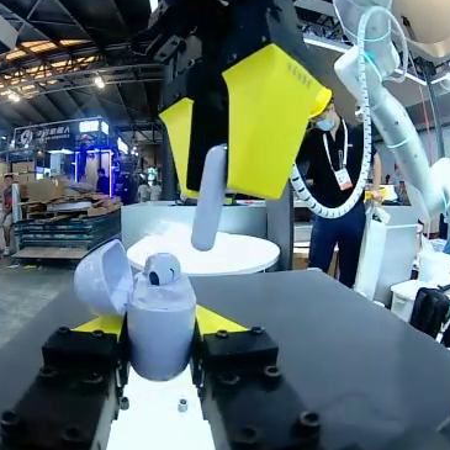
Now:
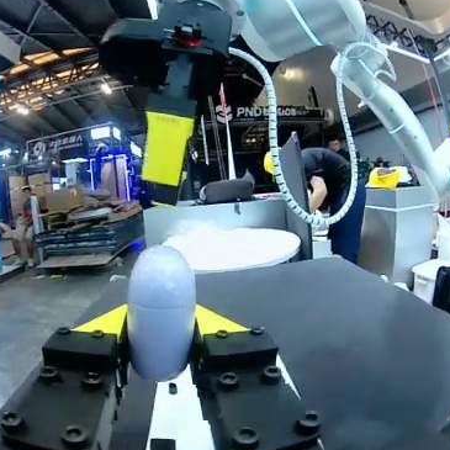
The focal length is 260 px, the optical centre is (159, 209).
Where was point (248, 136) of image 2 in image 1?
hidden
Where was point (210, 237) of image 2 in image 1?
[187, 239]
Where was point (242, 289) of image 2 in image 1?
[215, 295]
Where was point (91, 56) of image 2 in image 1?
[88, 48]
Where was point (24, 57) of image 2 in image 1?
[20, 43]
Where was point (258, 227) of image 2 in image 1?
[238, 233]
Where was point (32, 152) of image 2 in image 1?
[19, 139]
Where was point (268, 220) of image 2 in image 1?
[248, 226]
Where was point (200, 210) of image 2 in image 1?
[179, 211]
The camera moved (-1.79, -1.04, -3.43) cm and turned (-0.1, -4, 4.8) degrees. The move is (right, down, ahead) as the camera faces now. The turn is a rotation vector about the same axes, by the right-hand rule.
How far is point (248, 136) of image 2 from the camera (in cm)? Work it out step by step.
Same point in image 1: hidden, so can't triangulate
Depth by eye ≈ 489.3 cm
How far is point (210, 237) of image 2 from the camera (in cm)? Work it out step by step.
Same point in image 1: (187, 239)
Lens distortion: small
Corrected for the turn = (187, 239) rotated by (0.1, 4, -4.8) degrees = (208, 236)
Shift in x = 208 - 210 = -2 px, too small to triangulate
Depth by eye ≈ 125.6 cm
